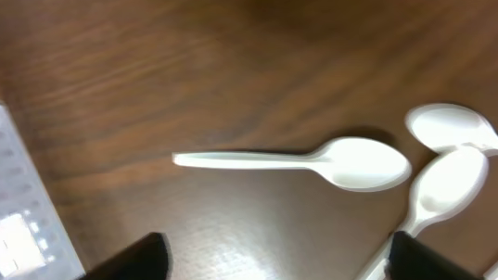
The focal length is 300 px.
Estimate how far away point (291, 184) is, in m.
0.232
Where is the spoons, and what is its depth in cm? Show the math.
Location: (363, 162)
Edges: (176, 164), (410, 164)
Size in the image = 410 - 176 = 234 px
Real size ≈ 17.7 cm
Depth = focal length × real size / size in the image = 300 × 17.7 / 234 = 22.7 cm
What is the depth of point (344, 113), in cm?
22.4
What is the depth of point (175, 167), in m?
0.229
